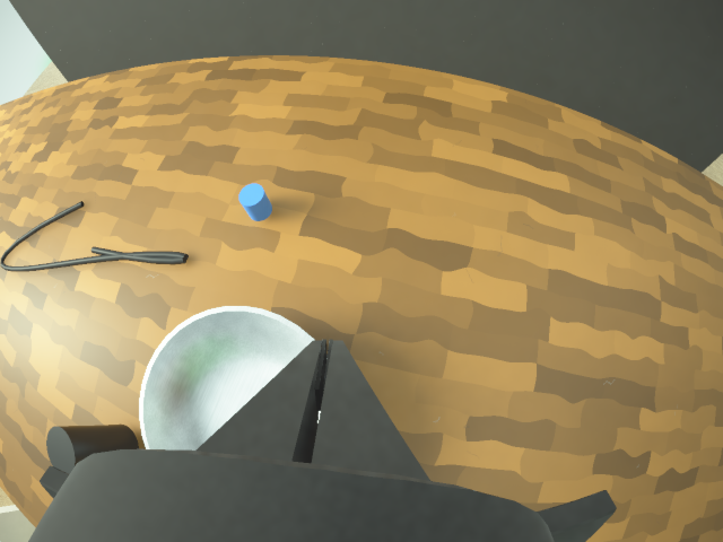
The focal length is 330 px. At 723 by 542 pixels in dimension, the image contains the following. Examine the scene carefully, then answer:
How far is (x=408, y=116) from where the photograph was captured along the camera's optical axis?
10.37 inches

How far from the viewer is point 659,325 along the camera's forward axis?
0.193 meters

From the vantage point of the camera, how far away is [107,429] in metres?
0.160

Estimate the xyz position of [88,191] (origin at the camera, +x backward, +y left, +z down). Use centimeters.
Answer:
(-25.8, 28.3, -8.3)

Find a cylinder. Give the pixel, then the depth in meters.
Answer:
(86,443), 0.132 meters

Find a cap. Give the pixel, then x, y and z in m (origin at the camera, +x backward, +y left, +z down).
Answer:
(255,202), at (-0.213, 0.071, -0.046)

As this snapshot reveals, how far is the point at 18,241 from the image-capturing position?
23.9 cm

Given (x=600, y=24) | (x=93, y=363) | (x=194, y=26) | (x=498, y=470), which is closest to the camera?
(x=498, y=470)

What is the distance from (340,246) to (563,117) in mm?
256

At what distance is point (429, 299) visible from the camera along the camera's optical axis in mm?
210

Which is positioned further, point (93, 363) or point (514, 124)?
point (514, 124)

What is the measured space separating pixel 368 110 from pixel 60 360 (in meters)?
0.353

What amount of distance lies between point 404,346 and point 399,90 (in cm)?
22.6

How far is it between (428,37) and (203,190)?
21.17 inches

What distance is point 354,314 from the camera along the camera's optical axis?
0.208m

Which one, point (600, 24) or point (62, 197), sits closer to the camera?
point (62, 197)

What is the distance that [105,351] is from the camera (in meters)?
0.203

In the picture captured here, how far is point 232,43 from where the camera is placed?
0.611 metres

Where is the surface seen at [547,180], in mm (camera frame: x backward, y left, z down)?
(-239, -153, -75)
